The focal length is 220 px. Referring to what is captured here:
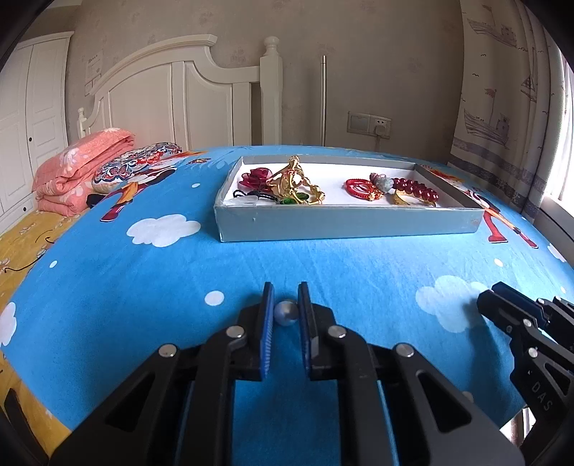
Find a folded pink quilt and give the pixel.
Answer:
(78, 168)

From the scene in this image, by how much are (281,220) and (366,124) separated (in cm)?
78.6

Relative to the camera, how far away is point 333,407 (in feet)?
0.25

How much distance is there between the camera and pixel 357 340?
0.235ft

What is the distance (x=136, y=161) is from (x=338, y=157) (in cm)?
62.2

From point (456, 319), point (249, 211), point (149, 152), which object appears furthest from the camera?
point (149, 152)

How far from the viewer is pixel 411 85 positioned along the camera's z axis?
0.61 m

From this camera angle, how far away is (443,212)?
17.5cm

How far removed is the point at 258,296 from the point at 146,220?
0.17m

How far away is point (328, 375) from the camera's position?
6.5 cm

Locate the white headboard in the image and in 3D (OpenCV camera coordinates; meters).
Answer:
(186, 96), at (-0.447, -0.626, 0.772)

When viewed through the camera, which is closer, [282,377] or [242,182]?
[282,377]

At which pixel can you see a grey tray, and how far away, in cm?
(344, 223), 17.6 cm

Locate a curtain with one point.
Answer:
[502, 107]

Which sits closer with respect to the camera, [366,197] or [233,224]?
[233,224]

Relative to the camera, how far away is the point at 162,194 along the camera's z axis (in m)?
0.28

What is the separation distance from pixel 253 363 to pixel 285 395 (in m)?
0.04

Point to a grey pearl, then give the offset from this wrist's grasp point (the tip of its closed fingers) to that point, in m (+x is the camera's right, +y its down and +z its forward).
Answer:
(285, 313), offset (0.000, 0.006, -0.018)

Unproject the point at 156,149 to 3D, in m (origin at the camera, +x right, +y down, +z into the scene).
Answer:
(-0.451, -0.302, 0.630)

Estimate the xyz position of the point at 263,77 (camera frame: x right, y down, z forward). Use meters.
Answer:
(-0.084, -0.593, 0.671)

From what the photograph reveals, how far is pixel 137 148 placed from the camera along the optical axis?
3.106ft

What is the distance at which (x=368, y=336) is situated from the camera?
0.354ft
